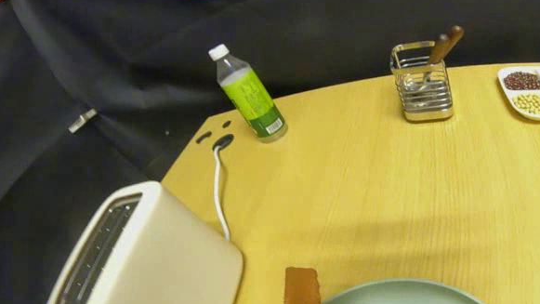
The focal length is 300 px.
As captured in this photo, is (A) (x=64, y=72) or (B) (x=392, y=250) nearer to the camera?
(B) (x=392, y=250)

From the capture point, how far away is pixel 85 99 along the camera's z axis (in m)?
0.863

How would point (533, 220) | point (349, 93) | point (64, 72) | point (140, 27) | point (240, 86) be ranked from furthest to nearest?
point (64, 72) > point (140, 27) > point (349, 93) > point (240, 86) > point (533, 220)

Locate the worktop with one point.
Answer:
(491,207)

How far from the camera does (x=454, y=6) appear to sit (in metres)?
0.439

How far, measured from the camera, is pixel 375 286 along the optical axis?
223mm

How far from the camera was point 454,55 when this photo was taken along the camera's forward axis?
51.1 cm

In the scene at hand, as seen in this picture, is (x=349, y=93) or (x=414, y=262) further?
(x=349, y=93)

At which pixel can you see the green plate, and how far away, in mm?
(435,300), 195 mm

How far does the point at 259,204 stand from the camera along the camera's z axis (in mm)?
435

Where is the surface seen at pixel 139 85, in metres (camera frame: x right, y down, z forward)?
(-0.398, -0.247, 0.859)

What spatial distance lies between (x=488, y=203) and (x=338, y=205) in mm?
179

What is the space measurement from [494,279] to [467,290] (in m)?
0.029

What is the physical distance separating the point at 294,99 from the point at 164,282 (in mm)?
535

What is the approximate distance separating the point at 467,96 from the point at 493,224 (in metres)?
0.281

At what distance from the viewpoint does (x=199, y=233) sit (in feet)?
0.948

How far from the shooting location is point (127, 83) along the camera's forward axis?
87.0cm

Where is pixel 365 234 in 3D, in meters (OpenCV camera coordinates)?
(0.104, 0.101, 0.307)

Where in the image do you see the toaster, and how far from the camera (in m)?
(147,291), 0.217 m

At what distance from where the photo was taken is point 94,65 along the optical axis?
0.827m
